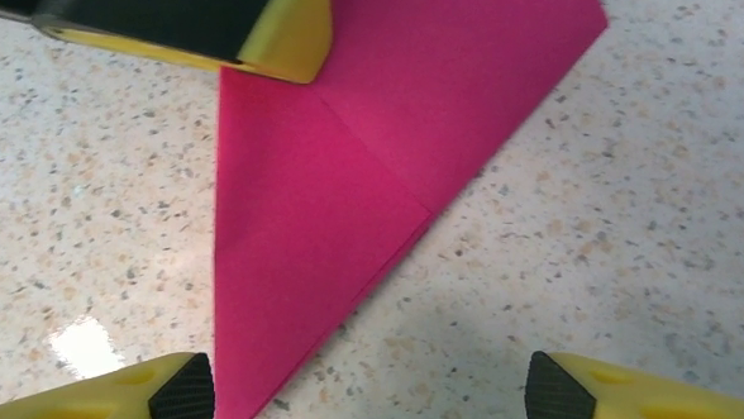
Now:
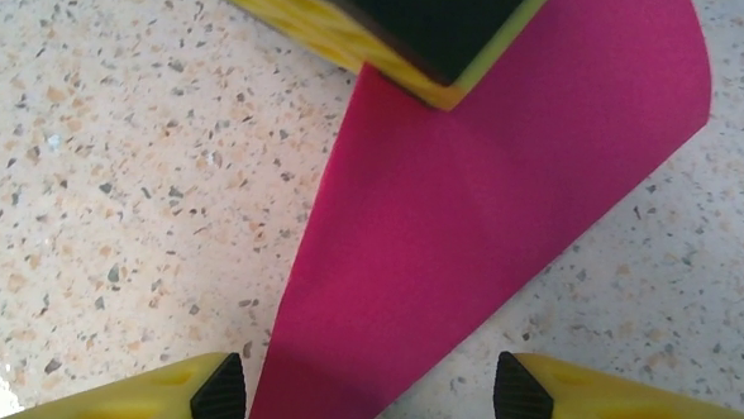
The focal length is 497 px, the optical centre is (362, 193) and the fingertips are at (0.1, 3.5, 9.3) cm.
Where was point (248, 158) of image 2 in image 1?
[211, 166]
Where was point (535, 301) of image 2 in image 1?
[463, 221]
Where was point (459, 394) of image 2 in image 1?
[407, 311]
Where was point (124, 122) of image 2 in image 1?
[121, 164]
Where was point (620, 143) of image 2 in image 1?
[512, 68]
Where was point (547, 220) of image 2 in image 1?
[454, 150]
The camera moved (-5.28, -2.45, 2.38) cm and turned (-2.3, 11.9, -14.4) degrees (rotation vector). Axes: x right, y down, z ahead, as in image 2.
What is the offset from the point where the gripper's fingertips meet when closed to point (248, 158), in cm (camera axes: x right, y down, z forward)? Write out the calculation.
Same point in image 1: (211, 166)
Lens distortion: small
Corrected for the turn = (211, 166) rotated by (2.3, -11.9, 14.4) degrees = (105, 89)
Shift in x = 105 − 248 = -143 px
Pixels from centre = 105 − 362 = -257 px
Depth = (focal length × move right − pixels from centre × move ahead) ÷ shift = (497 × (-5.28) − (-257) × 2.38) ÷ (-143) = (-2624.16 − (-611.66)) ÷ (-143) = -2012.5 ÷ (-143) = 14.1 cm
Right of the camera = (x − centre x) × depth ÷ focal length = (248 − 362) × 14.1 ÷ 497 = -3.2 cm
Down from the camera = (y − centre y) × depth ÷ focal length = (158 − 193) × 14.1 ÷ 497 = -1.0 cm
Offset = (right, down, depth) − fingertips = (-3.2, -1.0, 14.1) − (0.1, 3.5, 9.3) = (-3.3, -4.5, 4.8) cm
Between the fingers? no
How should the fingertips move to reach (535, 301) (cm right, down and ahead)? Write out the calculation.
Same point in image 1: (463, 221)
Lens distortion: small
Corrected for the turn = (463, 221) rotated by (2.3, -11.9, 14.4) degrees = (352, 212)
Shift in x = 352 − 535 = -183 px
Pixels from centre = 352 − 362 = -10 px
Depth = (focal length × move right − pixels from centre × move ahead) ÷ shift = (497 × (-5.28) − (-10) × 2.38) ÷ (-183) = (-2624.16 − (-23.8)) ÷ (-183) = -2600.36 ÷ (-183) = 14.2 cm
Right of the camera = (x − centre x) × depth ÷ focal length = (535 − 362) × 14.2 ÷ 497 = 4.9 cm
Down from the camera = (y − centre y) × depth ÷ focal length = (301 − 193) × 14.2 ÷ 497 = 3.1 cm
Offset = (right, down, depth) − fingertips = (4.9, 3.1, 14.2) − (0.1, 3.5, 9.3) = (4.8, -0.4, 4.9) cm
Between the fingers? no
